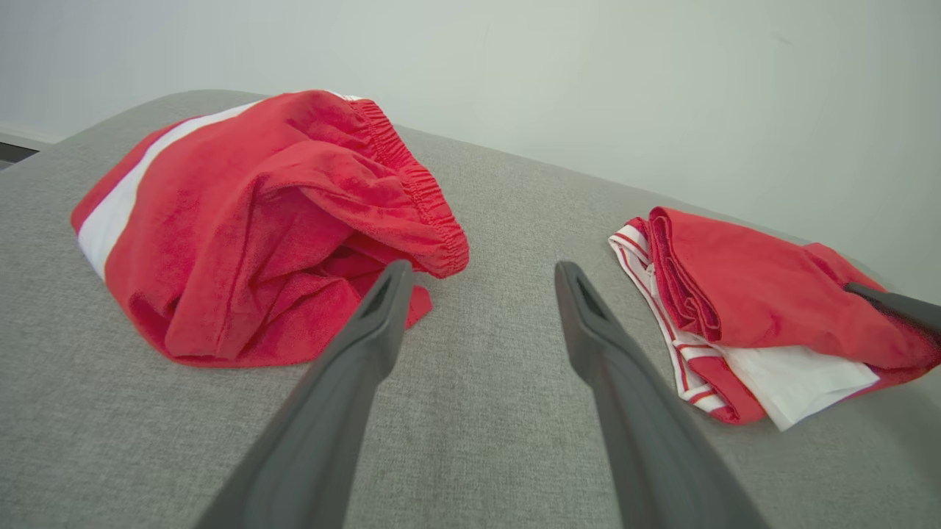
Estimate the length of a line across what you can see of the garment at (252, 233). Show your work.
Physical size: about 14.4 cm
Opposite edges: (124, 310), (403, 144)
Size in the image = sqrt((403 - 124)^2 + (310 - 144)^2) = 325 px
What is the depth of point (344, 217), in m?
0.137
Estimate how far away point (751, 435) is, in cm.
19.8
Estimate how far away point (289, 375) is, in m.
0.153
